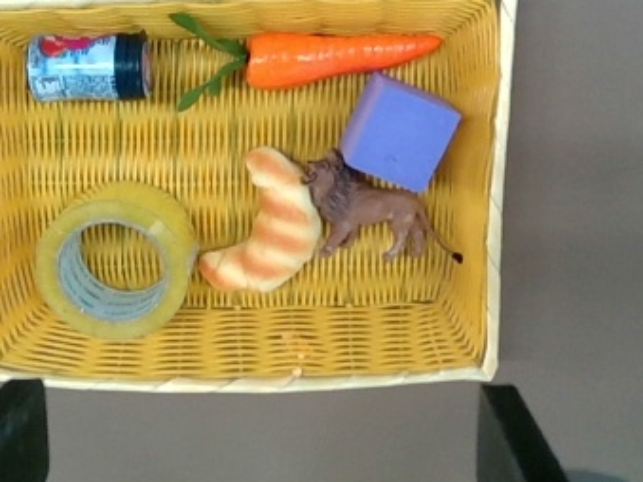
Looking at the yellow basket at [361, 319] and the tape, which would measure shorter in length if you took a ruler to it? The tape.
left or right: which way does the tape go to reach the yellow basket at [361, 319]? Right.
